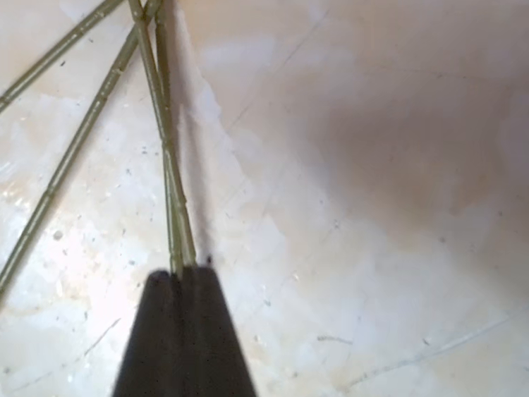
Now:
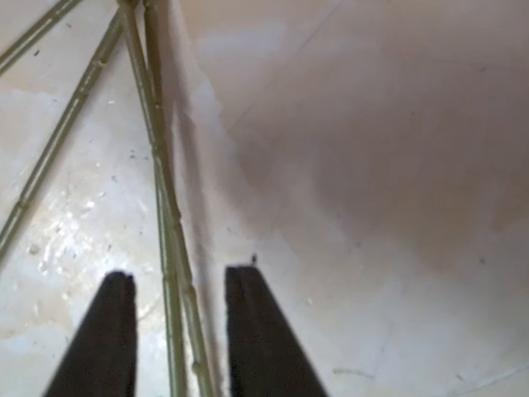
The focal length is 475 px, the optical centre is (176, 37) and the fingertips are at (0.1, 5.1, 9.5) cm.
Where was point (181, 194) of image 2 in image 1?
[186, 183]
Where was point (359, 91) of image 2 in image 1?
[336, 95]
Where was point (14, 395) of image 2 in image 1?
[38, 366]
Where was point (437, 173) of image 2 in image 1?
[403, 164]
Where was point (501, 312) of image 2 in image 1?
[459, 283]
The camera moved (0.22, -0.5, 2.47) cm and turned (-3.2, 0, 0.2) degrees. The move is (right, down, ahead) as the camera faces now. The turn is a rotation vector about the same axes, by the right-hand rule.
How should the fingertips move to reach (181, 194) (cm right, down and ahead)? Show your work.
In image 1: (186, 183)
Lens distortion: small
Without the rotation = (186, 183) rotated by (3.2, 0, -0.2) degrees = (186, 154)
Parallax in y = 154 − 194 = -40 px
Pixels from centre = 154 − 37 = 117 px
Depth = (focal length × move down − pixels from centre × move ahead) / parallax = (475 × (-0.5) − 117 × 2.47) / (-40) = (-237.5 − 288.99) / (-40) = -526.49 / (-40) = 13.2 cm
Right of the camera ≈ 0.1 cm
Down from the camera ≈ 4.1 cm
Offset = (right, down, depth) − fingertips = (0.1, 4.1, 13.2) − (0.1, 5.1, 9.5) = (0.0, -1.0, 3.7) cm
Between the fingers? no
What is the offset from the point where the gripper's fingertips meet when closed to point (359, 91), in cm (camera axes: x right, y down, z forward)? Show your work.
In image 1: (336, 95)
Lens distortion: small
Without the rotation = (336, 95) rotated by (3.2, 0, -0.2) degrees = (335, 68)
Parallax in x = 335 − 359 = -24 px
Pixels from centre = 335 − 176 = 159 px
Depth = (focal length × move right − pixels from centre × move ahead) / parallax = (475 × 0.22 − 159 × 2.47) / (-24) = (104.5 − 392.73) / (-24) = -288.23 / (-24) = 12.0 cm
Right of the camera = (x − centre x) × depth / focal length = (359 − 176) × 12.0 / 475 = 4.6 cm
Down from the camera = (y − centre y) × depth / focal length = (91 − 37) × 12.0 / 475 = 1.4 cm
Offset = (right, down, depth) − fingertips = (4.6, 1.4, 12.0) − (0.1, 5.1, 9.5) = (4.5, -3.7, 2.5) cm
Between the fingers? no
